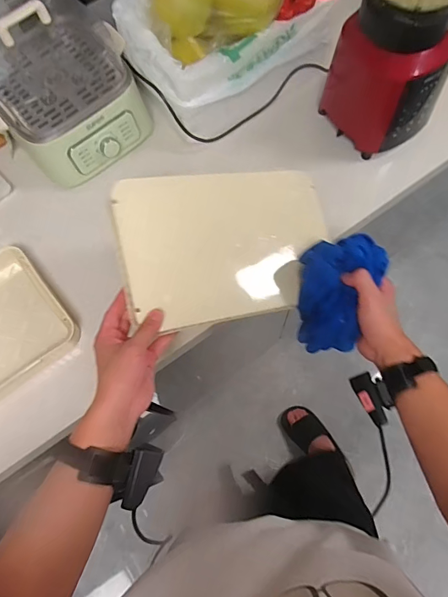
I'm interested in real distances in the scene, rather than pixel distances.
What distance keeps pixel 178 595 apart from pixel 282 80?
80.7cm

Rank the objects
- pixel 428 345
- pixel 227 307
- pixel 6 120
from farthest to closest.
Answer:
pixel 428 345
pixel 6 120
pixel 227 307

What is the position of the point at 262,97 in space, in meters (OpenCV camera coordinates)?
(0.072, -0.375, 0.775)

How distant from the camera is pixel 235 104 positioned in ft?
2.49

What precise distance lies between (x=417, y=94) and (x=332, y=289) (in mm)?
384

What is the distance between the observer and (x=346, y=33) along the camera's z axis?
66.6 cm

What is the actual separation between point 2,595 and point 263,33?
0.84m

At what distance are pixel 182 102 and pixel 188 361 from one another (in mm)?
944

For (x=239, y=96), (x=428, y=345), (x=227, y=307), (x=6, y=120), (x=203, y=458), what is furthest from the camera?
(x=428, y=345)

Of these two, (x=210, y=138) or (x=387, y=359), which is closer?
(x=387, y=359)

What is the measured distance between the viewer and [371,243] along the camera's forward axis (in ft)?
1.77

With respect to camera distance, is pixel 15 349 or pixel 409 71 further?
pixel 15 349

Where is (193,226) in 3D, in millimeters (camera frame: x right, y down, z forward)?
(-43, -101, 583)

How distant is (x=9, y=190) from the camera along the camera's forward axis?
2.594 ft

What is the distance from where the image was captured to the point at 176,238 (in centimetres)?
57.3

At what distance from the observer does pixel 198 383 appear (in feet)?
4.76

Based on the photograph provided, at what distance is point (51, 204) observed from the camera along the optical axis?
0.87 meters

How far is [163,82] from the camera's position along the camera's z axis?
27.59 inches

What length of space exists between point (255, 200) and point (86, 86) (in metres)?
0.38

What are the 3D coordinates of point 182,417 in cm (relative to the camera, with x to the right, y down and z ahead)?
(-14.6, 42.9, 143.6)

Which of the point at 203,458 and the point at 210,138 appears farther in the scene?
the point at 203,458

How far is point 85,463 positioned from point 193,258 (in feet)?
0.97

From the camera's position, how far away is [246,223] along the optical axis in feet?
1.99
